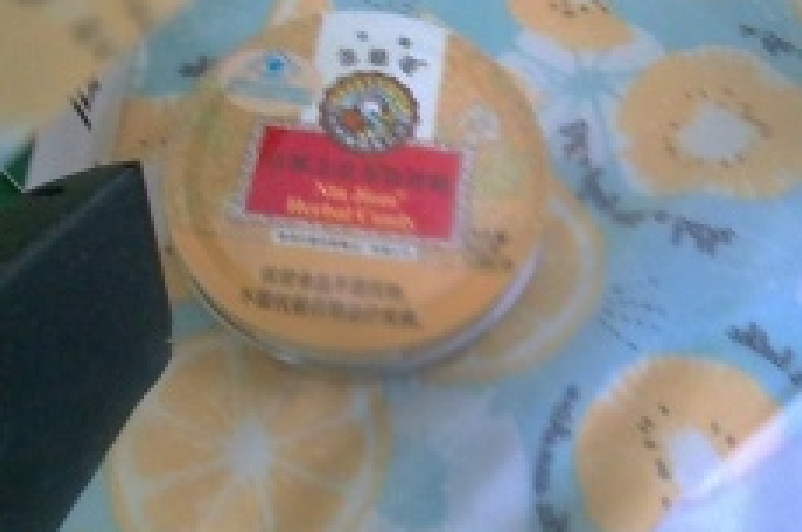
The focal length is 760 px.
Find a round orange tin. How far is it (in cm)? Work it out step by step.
Position in the image: (355, 208)
Endpoints: (166, 190), (544, 190)
Apparent size = 544 - 166 = 378 px
True size ≈ 6.9 cm
Distance = focal length * true size / apparent size = 760 * 6.9 / 378 = 13.9 cm
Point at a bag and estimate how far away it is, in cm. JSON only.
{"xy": [786, 110], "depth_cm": 17.2}
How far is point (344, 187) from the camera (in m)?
0.139
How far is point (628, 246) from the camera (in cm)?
15.9
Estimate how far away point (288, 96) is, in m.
0.144
